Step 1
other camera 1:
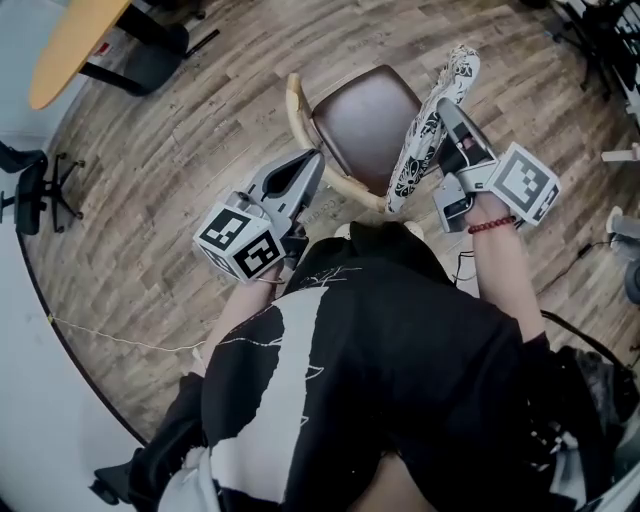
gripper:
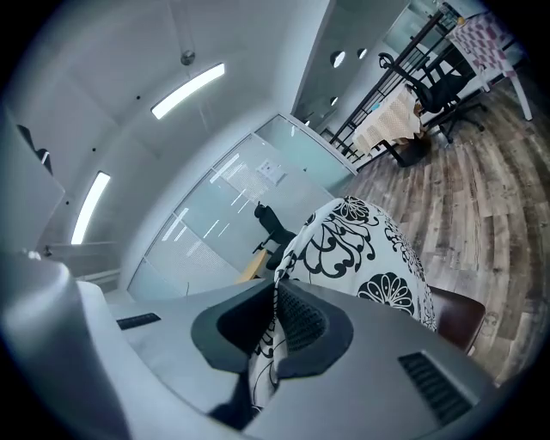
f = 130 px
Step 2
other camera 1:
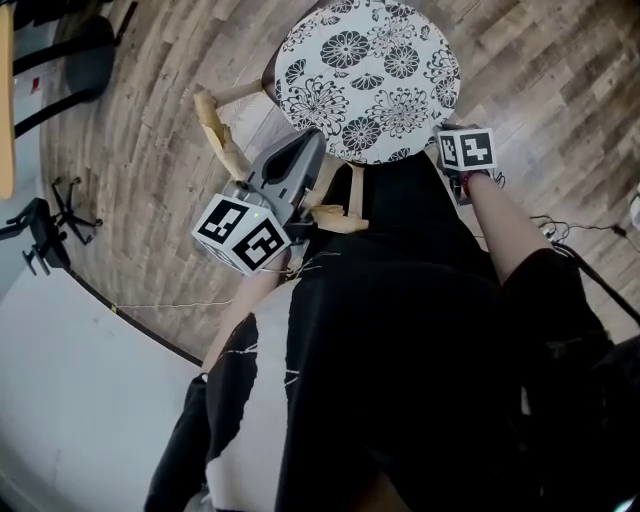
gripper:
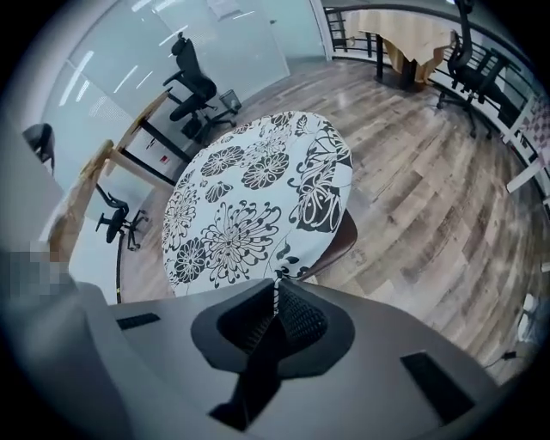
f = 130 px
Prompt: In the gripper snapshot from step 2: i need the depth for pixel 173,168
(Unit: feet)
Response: About 5.3 ft

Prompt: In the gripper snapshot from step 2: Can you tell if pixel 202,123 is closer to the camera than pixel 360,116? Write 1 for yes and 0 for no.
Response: 0

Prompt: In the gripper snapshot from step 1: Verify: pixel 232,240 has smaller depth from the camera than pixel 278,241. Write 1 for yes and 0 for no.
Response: 0

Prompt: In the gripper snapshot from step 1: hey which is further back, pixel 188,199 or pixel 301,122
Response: Pixel 301,122

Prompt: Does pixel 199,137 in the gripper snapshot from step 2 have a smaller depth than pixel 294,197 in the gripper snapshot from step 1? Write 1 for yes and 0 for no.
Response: 1

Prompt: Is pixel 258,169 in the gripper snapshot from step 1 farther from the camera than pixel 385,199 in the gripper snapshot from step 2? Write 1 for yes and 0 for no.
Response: 1

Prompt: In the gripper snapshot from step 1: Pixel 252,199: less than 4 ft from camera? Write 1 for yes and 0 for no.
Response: 0

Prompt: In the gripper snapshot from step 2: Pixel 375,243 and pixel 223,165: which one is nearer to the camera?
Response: Pixel 223,165

